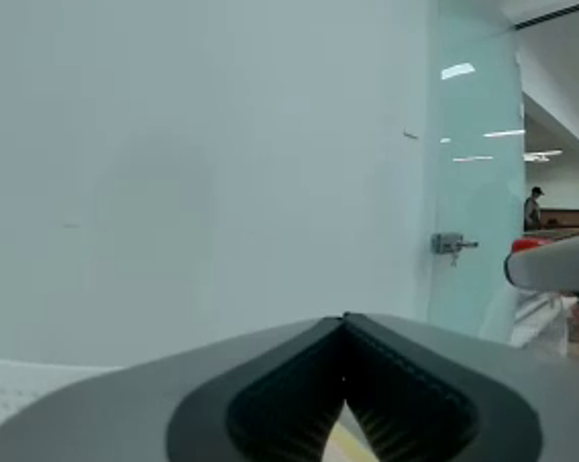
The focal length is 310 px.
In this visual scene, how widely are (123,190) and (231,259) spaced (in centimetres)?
31.3

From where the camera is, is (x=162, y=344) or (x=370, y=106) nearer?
(x=162, y=344)

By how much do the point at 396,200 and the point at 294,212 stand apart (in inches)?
16.71

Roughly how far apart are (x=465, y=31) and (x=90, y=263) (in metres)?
1.728

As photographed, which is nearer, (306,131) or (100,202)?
(100,202)

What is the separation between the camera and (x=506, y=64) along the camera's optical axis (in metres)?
1.305

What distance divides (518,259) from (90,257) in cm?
77.5

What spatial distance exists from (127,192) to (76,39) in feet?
1.227

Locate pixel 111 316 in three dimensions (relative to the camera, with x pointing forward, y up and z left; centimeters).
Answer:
(70.2, -21.0, 41.7)

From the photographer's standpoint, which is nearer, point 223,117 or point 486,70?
point 223,117

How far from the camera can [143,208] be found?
70.5 cm

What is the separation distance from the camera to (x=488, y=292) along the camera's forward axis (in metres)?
1.411

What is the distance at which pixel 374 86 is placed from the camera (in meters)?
0.964

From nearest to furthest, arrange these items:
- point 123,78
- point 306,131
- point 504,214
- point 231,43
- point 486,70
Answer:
point 123,78, point 231,43, point 306,131, point 486,70, point 504,214

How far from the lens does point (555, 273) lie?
0.141m

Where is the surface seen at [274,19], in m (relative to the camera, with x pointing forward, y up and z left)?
(0.762, 0.608, 0.064)

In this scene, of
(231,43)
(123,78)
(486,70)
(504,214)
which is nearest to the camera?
(123,78)

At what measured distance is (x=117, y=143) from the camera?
0.653m

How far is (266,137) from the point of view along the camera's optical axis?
81.5cm

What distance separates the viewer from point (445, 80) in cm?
110.7

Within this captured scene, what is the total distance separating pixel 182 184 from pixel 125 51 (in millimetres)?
346

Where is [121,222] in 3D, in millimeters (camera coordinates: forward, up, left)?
(687, 8, 385)

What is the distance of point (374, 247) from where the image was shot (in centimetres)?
105.3
